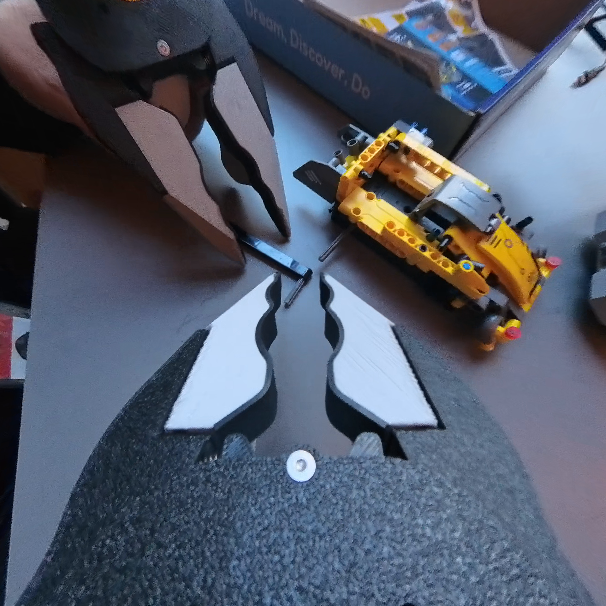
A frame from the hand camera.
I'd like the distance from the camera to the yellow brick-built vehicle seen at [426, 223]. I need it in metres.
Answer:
Around 0.169 metres.
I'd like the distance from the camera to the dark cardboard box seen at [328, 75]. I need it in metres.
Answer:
Around 0.223 metres.
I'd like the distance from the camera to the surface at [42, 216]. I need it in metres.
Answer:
Around 0.194 metres.
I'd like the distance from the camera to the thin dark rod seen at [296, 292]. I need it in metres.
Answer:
Around 0.183 metres.
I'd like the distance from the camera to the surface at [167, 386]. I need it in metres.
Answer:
Around 0.072 metres.
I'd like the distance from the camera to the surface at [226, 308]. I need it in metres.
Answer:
Around 0.179 metres.
